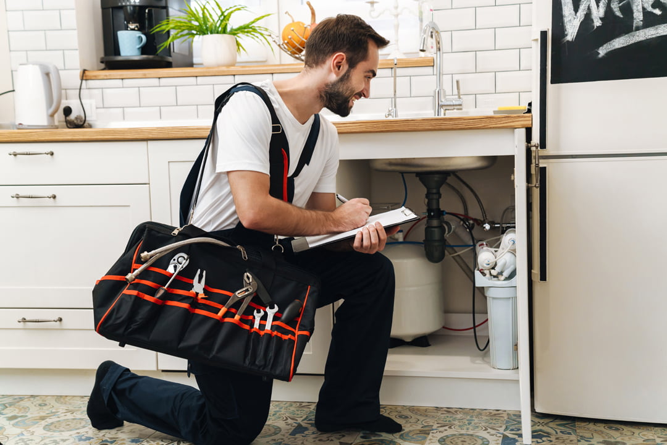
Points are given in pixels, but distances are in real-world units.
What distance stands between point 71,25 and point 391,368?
183 centimetres

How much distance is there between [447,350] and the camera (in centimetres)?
208

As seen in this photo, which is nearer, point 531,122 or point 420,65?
point 531,122

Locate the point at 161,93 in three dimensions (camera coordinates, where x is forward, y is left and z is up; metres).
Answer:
(2.50, 0.69, 0.52)

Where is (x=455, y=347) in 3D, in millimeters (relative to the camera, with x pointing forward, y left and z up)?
(2127, -414, -423)

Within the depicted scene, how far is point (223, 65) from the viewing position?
249 cm

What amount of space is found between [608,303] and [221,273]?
1042 mm

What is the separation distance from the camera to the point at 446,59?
7.57ft

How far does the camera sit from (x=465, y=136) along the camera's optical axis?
1.69 m

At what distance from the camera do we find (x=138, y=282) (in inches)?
52.6

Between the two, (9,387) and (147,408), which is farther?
(9,387)

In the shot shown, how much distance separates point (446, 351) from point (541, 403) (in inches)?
14.4

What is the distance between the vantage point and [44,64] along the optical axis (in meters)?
2.37

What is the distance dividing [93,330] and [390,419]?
3.15 ft

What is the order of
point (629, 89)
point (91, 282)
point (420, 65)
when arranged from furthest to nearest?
point (420, 65) → point (91, 282) → point (629, 89)

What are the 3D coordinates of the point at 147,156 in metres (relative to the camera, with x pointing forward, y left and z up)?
(1.88, 0.56, 0.20)

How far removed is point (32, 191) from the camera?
1947mm

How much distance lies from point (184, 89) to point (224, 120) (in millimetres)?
1158

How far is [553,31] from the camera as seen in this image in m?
1.66

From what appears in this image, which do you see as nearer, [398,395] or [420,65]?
[398,395]

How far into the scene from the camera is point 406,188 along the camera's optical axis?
2387 mm

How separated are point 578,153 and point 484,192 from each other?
0.72 m

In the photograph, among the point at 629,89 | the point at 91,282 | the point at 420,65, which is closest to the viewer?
the point at 629,89
